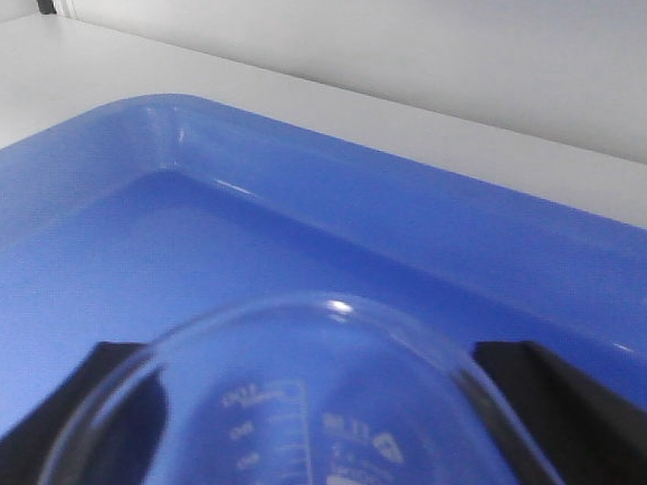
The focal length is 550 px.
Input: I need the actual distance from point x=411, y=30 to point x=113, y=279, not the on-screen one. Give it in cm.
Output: about 20.6 cm
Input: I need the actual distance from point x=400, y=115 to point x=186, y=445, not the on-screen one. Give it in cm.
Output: about 21.3 cm
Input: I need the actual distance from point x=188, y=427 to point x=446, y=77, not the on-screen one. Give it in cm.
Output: about 23.9 cm
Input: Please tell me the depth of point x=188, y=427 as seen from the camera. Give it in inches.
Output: about 5.8 in
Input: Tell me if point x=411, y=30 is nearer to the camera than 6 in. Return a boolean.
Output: false
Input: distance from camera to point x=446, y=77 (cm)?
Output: about 31.0 cm
